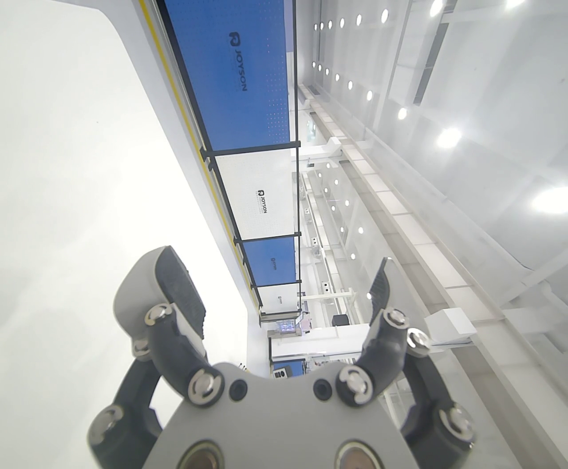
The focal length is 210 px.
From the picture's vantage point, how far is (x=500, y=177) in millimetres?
2754

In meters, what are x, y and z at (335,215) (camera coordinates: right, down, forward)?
(1.951, -1.106, 7.050)

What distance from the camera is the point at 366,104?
527.8 cm

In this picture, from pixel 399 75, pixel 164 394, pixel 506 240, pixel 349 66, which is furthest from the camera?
pixel 349 66

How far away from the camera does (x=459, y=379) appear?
3.161 metres

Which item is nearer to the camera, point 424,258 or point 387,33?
point 424,258

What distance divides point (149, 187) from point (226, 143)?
222.8 cm

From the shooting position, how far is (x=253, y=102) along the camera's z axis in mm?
1964

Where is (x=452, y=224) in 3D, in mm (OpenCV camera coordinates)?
(3020, -412, 3488)

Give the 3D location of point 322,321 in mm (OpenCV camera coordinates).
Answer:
(1189, 2089, 5673)

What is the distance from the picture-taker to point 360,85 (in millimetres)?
5402

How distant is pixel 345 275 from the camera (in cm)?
618.0

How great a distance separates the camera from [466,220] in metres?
3.264

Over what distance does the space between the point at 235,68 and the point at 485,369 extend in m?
4.959

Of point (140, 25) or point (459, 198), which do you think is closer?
point (140, 25)

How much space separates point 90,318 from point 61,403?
7.7 centimetres

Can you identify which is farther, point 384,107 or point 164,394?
point 384,107

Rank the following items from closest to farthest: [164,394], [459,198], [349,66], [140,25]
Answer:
[164,394]
[140,25]
[459,198]
[349,66]

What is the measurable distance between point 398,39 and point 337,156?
109.78 inches

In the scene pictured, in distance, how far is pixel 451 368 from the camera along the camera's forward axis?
329.6cm

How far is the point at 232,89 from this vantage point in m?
1.878

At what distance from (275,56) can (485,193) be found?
3487mm

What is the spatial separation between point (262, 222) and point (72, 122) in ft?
8.437
